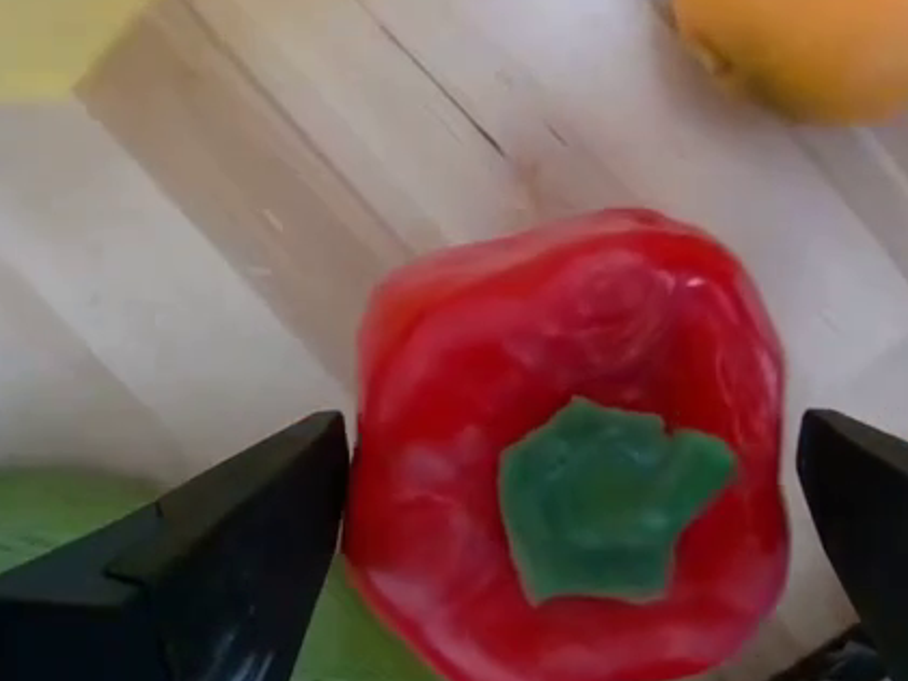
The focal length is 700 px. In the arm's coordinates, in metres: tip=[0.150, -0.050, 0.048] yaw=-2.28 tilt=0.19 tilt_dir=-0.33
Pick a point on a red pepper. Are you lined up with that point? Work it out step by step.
Red pepper: at (563, 451)
Spot straight below the gripper: (571, 443)
Gap right in the picture ≈ -0.001 m
Gap up in the picture ≈ 0.004 m
Picture right, in the arm's axes = (cos(yaw), sin(yaw)) = (cos(-2.28), sin(-2.28)) = (-0.651, -0.759)
Picture up, in the arm's axes = (-sin(yaw), cos(yaw)) = (0.759, -0.651)
Move = gap right × picture right + gap up × picture up = -0.001 × (-0.651, -0.759) + 0.004 × (0.759, -0.651) = (0.004, -0.002) m
New position = tip + move = (0.150, -0.050) + (0.004, -0.002) = (0.154, -0.052) m
Distance to move = √(0.004² + (-0.002)²) = 0.004 m
Lined up (within 0.02 m)? 0.004 < 0.02, so yes
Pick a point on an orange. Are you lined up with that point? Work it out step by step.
Orange: at (881, 11)
Spot straight below the gripper: (571, 443)
Gap right in the picture ≈ 0.046 m
Gap up in the picture ≈ 0.066 m
Picture right, in the arm's axes = (cos(yaw), sin(yaw)) = (cos(-2.28), sin(-2.28)) = (-0.651, -0.759)
Picture up, in the arm's axes = (-sin(yaw), cos(yaw)) = (0.759, -0.651)
Move = gap right × picture right + gap up × picture up = 0.046 × (-0.651, -0.759) + 0.066 × (0.759, -0.651) = (0.020, -0.078) m
New position = tip + move = (0.150, -0.050) + (0.020, -0.078) = (0.170, -0.128) m
Distance to move = √(0.020² + (-0.078)²) = 0.081 m
Lined up (within 0.02 m)? 0.081 ≥ 0.02, so no
